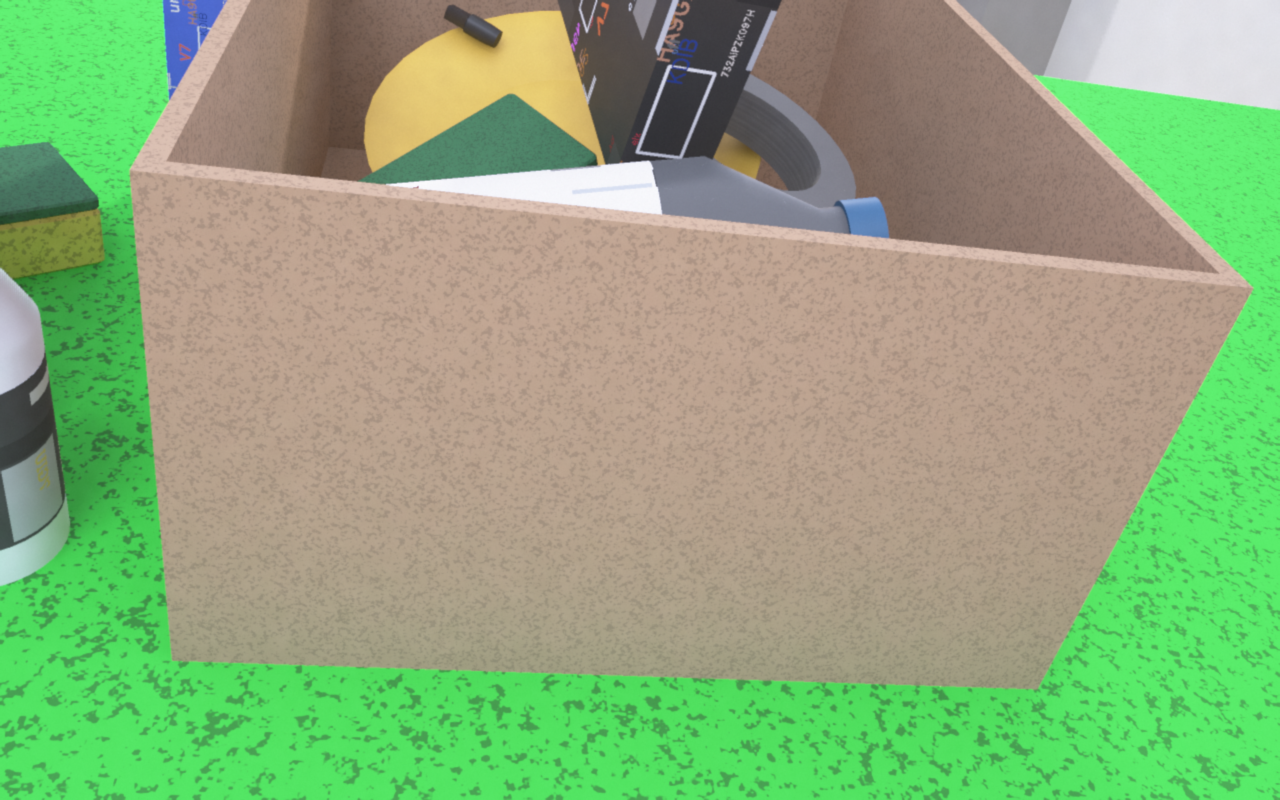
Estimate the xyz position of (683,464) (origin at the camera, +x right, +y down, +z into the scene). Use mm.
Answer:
(13, 19, 347)

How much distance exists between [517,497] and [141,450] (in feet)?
0.612

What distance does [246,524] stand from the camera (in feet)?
1.125

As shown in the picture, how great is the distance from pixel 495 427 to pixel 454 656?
0.095 m

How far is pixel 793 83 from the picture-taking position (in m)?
0.695

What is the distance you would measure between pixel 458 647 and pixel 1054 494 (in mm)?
198

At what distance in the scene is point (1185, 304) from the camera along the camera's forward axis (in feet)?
1.088

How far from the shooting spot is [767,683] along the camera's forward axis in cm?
40.7

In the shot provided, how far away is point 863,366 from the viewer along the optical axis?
1.091ft

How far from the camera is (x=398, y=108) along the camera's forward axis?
0.574m

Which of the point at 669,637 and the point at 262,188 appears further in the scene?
the point at 669,637

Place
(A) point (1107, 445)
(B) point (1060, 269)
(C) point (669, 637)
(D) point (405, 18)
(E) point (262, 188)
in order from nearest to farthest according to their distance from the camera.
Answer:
(E) point (262, 188) → (B) point (1060, 269) → (A) point (1107, 445) → (C) point (669, 637) → (D) point (405, 18)

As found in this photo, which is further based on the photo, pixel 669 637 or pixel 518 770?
pixel 669 637

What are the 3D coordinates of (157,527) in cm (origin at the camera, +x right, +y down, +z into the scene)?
(-17.3, 4.6, 41.9)

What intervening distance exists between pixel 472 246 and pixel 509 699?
161 mm

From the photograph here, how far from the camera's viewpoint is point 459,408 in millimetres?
326

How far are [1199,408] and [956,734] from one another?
0.995ft

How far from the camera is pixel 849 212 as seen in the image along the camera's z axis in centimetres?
40.2

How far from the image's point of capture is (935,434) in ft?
1.149

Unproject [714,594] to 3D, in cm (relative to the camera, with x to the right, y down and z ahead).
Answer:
(2.4, 6.3, 38.0)

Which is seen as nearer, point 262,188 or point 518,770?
point 262,188

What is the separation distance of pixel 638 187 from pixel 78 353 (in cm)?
26.5

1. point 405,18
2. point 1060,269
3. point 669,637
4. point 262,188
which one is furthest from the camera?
point 405,18
